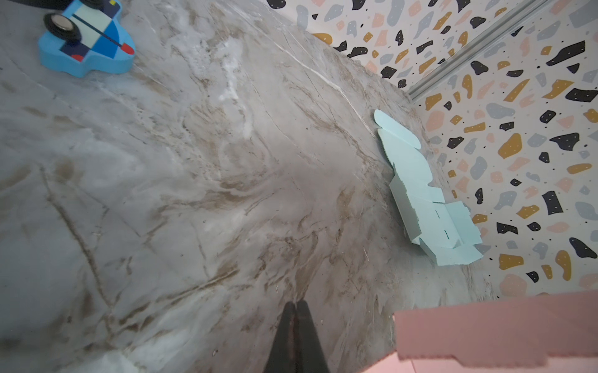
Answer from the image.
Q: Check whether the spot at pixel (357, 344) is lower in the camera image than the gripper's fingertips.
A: yes
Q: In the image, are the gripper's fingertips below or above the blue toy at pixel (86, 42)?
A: below
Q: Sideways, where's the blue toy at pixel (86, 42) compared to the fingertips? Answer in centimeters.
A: 14.5 cm left
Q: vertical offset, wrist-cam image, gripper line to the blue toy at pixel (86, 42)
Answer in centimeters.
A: 11.2 cm up
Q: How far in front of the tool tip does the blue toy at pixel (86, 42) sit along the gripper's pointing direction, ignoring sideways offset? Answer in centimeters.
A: approximately 11.9 cm
